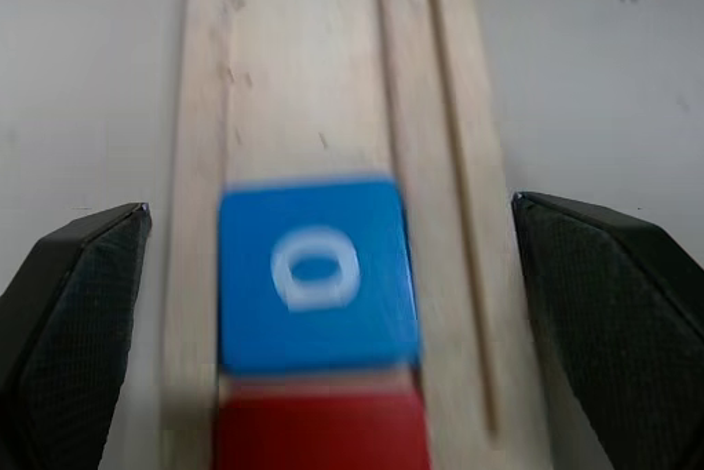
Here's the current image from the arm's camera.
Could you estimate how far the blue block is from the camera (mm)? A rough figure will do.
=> Relative to the camera, the blue block sits at a depth of 88 mm.
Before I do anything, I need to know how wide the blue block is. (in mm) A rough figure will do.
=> The blue block is roughly 31 mm across.
